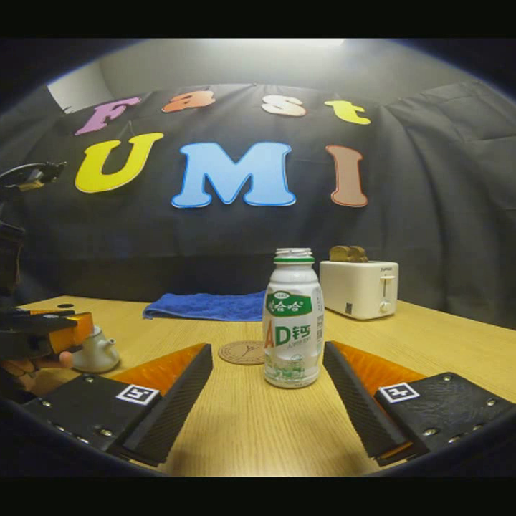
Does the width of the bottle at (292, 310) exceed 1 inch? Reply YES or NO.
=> YES
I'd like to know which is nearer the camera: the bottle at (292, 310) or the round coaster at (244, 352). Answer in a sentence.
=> Depth-wise, of the bottle at (292, 310) and the round coaster at (244, 352), the nearer is the bottle.
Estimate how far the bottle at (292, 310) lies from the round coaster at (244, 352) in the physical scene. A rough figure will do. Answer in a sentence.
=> The vector from the round coaster at (244, 352) to the bottle at (292, 310) has a length of 15 centimeters.
